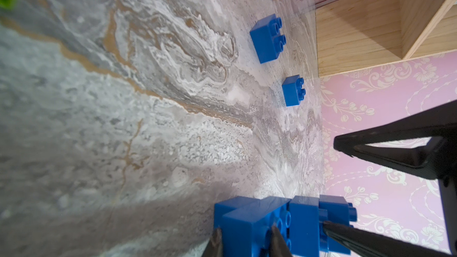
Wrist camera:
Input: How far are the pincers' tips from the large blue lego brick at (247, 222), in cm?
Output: 1.5cm
